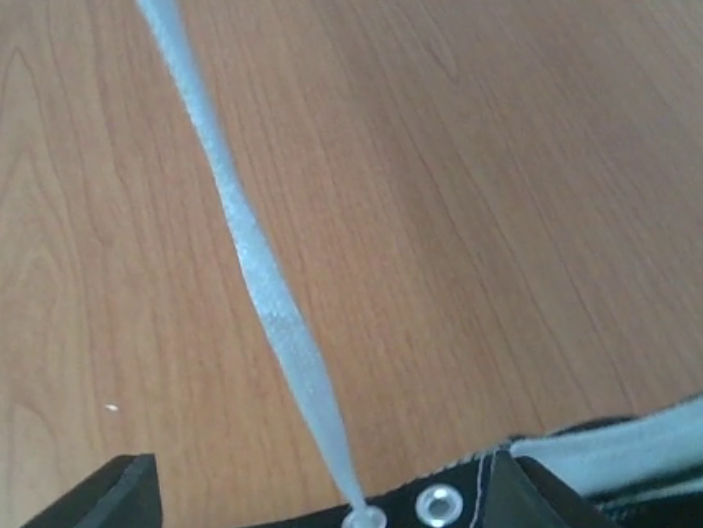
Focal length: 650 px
Estimate the distance from the camera to pixel (554,398). [centimeters] Digits only.
22.9

depth from camera for pixel (283,352)
[centimeters] Digits only.
22.0

Work out how far pixel (600,306) is from the camera's viewpoint. [centimeters] Digits only.
25.5

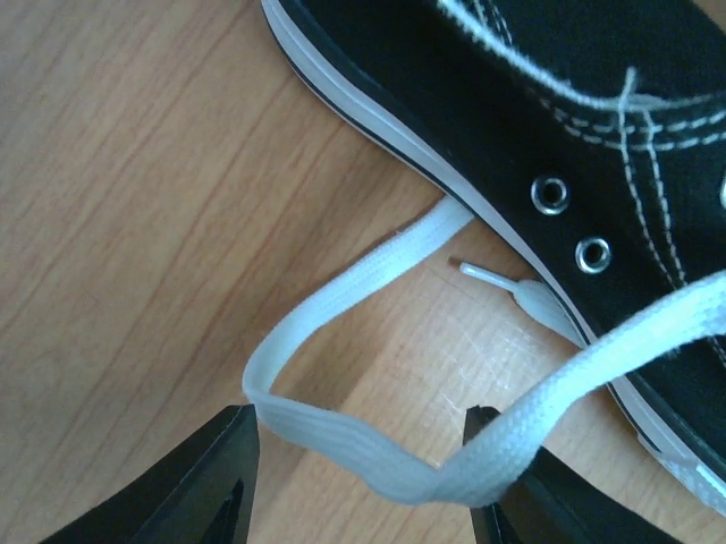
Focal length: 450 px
Estimate the distance from the camera to pixel (368,356). [centimeters] Digits only.
12.7

depth from camera for pixel (348,527)
[centimeters] Digits only.
13.2

Work out how far pixel (148,345) is from the camera's viewpoint. [centimeters] Digits only.
11.9

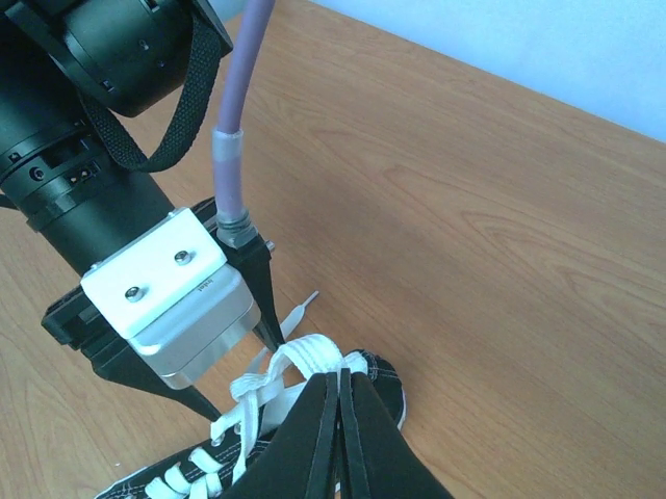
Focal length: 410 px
Estimate the distance from the camera to pixel (282,151). [centimeters] Digits only.
46.1

depth from camera for pixel (557,361)
[centimeters] Digits only.
30.0

Work out how far pixel (199,425) is from the camera's viewpoint. [centimeters] Digits only.
30.5

